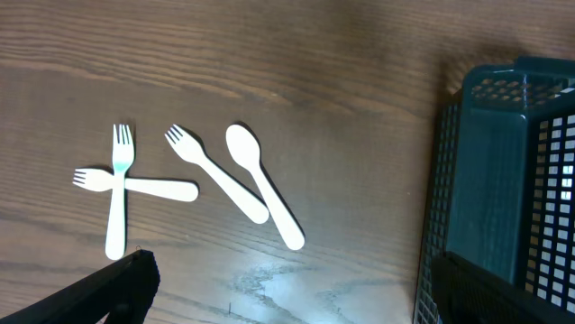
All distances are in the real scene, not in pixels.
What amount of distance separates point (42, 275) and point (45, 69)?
0.848ft

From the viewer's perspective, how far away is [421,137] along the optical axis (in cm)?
33.8

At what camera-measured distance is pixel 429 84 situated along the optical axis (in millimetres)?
341

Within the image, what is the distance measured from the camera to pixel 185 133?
35.2cm

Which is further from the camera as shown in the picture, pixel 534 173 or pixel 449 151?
pixel 534 173

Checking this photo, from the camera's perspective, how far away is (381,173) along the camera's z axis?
339mm

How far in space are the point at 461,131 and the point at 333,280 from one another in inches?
8.17

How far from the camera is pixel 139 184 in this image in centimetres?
35.2

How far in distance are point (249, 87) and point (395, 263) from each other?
269 millimetres

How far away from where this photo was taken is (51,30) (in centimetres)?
37.7

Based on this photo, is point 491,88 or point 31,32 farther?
point 31,32

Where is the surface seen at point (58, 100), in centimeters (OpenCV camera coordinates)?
(-29.1, -7.8, 37.0)

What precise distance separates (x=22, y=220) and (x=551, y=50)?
66.9 centimetres

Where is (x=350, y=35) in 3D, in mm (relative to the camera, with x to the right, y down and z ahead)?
(75, -152, 351)

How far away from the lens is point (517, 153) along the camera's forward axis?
12.86 inches

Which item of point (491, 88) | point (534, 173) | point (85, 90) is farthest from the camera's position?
point (85, 90)

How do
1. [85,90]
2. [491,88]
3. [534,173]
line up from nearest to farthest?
1. [491,88]
2. [534,173]
3. [85,90]

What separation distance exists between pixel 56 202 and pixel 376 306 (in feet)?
1.333

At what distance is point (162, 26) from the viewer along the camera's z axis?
36.9 cm

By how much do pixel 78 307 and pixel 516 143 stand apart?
408mm

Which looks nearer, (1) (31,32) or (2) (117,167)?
(2) (117,167)

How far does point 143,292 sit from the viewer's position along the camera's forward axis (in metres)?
0.091

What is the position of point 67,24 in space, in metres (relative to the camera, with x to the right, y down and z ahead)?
(-0.285, -0.177, 0.377)
